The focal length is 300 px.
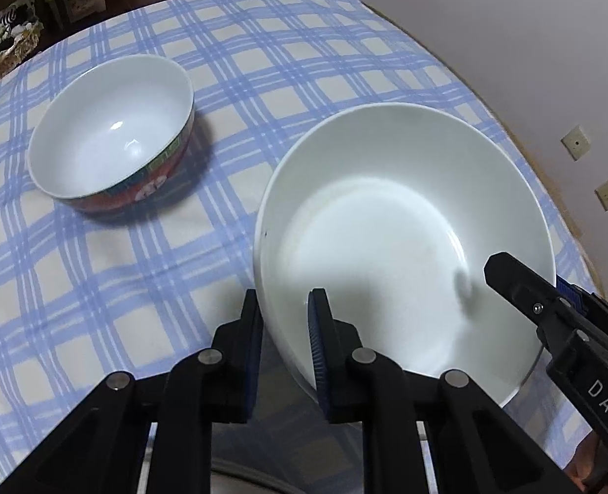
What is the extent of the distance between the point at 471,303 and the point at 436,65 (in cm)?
28.6

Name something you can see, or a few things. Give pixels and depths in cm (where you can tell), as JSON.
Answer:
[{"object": "red patterned band", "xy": [130, 194]}, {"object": "large white bowl", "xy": [389, 214], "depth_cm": 17.7}]

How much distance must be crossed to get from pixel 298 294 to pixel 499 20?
1044 mm

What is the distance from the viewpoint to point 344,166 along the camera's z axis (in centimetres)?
16.1

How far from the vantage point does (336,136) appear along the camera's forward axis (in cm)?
13.6

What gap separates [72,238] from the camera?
149 mm

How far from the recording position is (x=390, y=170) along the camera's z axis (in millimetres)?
171

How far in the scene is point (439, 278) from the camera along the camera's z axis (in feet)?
0.562

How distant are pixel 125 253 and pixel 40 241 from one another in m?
0.068

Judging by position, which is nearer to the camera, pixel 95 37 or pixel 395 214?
pixel 395 214

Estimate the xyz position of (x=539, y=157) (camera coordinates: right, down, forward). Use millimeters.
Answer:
(803, -275, 766)

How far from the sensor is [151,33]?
0.734 feet

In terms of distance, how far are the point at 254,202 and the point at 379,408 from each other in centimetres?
14.5

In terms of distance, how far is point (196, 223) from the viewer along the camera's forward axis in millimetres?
172

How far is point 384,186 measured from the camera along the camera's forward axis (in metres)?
0.177

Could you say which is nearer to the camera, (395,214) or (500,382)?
(500,382)

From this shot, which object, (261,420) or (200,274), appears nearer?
(261,420)

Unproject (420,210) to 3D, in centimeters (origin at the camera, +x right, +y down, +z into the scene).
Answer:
(7.3, -2.2, 18.0)
